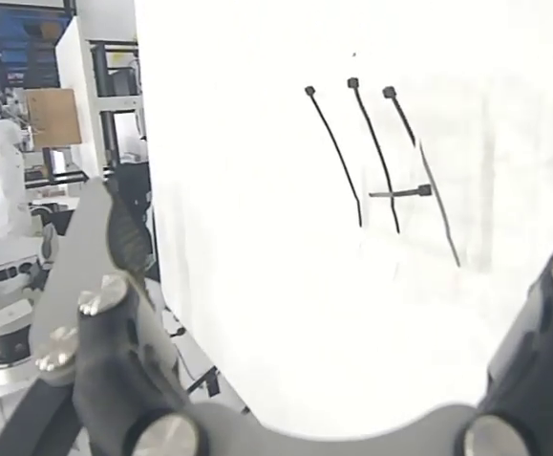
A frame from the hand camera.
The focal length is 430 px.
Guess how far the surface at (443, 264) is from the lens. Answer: 221 millimetres
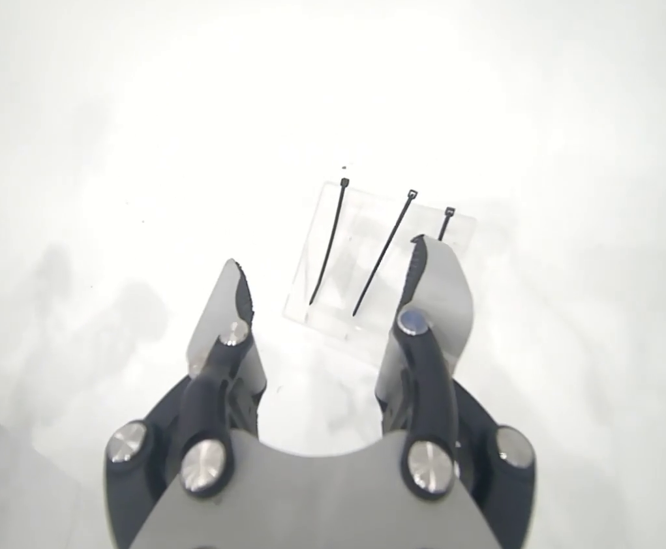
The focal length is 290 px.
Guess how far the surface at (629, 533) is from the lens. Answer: 173 millimetres
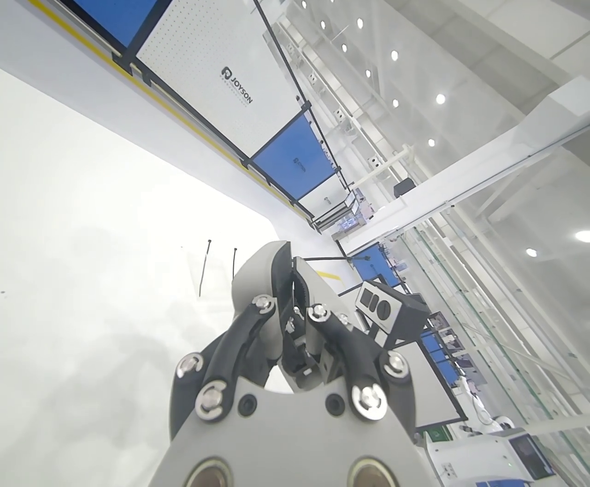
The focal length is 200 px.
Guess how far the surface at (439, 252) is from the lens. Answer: 3850 millimetres
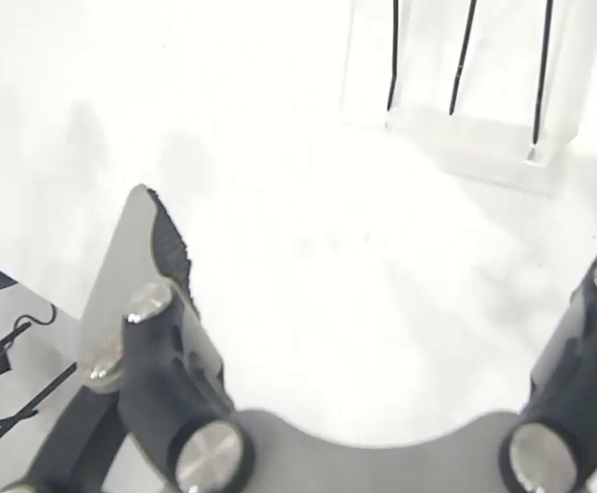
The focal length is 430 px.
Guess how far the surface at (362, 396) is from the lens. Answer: 296 millimetres
